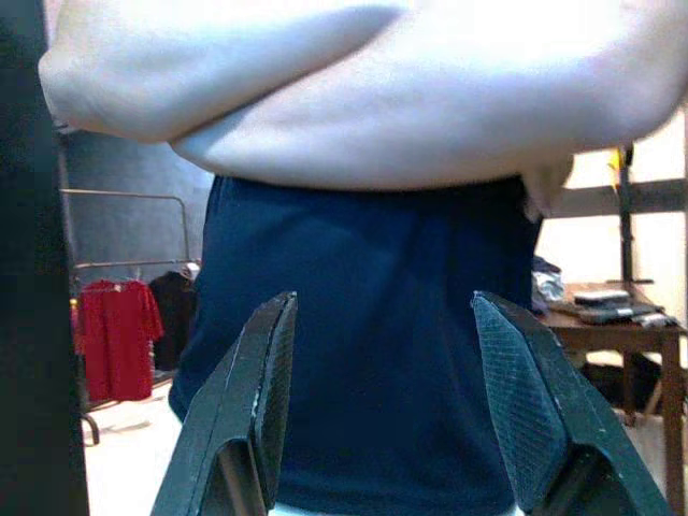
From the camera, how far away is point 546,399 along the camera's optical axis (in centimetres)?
7.3

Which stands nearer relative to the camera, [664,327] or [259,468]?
[259,468]

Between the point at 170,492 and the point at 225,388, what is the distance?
1.8 centimetres

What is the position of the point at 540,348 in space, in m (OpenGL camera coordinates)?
(0.036, -0.018, -0.082)

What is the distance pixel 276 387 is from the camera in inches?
3.19

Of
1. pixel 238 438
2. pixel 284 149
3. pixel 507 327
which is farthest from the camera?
pixel 284 149

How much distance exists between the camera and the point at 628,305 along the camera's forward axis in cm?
108.2

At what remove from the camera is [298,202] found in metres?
0.285

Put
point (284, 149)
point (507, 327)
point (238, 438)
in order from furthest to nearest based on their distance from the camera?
point (284, 149)
point (507, 327)
point (238, 438)

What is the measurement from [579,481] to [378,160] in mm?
201

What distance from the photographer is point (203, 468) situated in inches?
2.49

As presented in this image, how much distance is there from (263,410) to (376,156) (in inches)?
7.69

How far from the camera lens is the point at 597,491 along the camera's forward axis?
67mm

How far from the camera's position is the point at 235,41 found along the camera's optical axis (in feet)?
0.791

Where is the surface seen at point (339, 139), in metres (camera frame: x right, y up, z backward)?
(-0.003, 0.064, -0.250)

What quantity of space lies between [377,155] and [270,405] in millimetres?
192

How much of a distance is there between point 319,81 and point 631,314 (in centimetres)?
108.2

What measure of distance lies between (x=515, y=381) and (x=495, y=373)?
0.011 metres

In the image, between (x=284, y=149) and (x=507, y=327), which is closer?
(x=507, y=327)

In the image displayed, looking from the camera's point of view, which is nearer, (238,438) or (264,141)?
(238,438)

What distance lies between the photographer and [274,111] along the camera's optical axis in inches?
10.37

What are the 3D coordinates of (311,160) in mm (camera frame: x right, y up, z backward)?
(-20, 54, -261)

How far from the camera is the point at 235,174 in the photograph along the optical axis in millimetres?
292
